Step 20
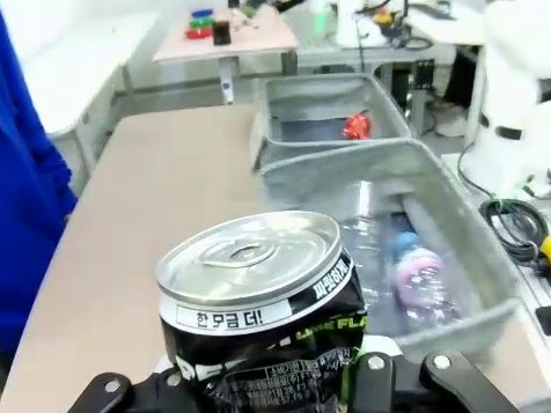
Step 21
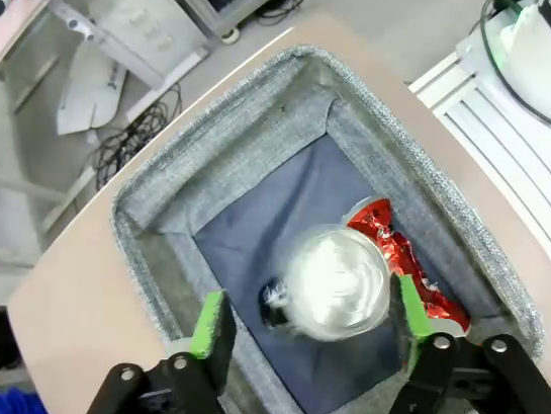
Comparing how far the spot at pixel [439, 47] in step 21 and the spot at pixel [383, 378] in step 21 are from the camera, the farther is the spot at pixel [439, 47] in step 21.
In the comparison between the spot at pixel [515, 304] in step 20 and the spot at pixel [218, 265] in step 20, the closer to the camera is the spot at pixel [218, 265] in step 20.
